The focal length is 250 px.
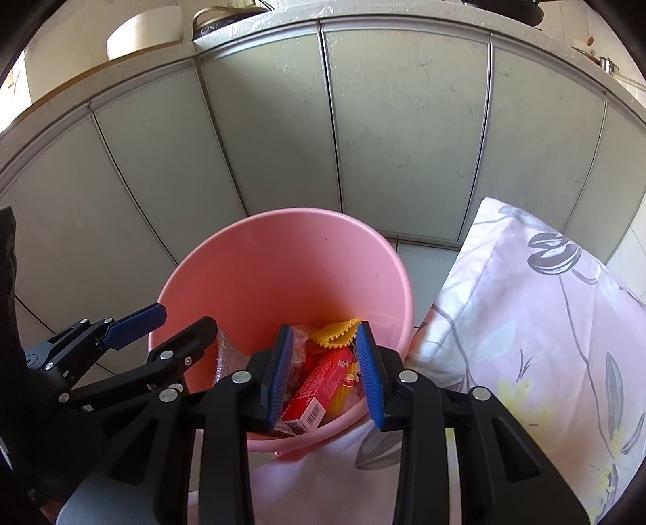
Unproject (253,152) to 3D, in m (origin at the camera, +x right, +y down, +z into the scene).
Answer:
(-0.221, -0.362, 0.709)

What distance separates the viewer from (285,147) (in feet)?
2.20

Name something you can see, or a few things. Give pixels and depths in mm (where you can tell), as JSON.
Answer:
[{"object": "flowered cloth", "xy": [545, 323]}, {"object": "red box", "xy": [319, 384], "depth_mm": 247}, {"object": "yellow scourer", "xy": [337, 333], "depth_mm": 314}]

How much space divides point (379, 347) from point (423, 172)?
0.64m

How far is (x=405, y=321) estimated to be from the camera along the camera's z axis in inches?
6.03

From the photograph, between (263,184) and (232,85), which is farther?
(263,184)

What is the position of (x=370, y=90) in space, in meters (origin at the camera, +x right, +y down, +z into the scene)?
(0.112, -0.424, 0.483)

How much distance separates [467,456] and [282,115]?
2.422 feet

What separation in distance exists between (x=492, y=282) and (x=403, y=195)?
576mm

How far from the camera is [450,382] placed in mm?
133

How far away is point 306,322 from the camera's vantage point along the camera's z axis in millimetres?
372

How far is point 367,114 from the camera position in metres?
0.54

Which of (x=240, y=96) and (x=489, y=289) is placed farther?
(x=240, y=96)

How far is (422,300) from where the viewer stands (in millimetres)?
711

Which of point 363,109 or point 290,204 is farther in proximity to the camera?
point 290,204

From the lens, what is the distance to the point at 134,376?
3.02 inches

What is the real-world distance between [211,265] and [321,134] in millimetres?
525

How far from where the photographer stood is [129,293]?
46.6cm
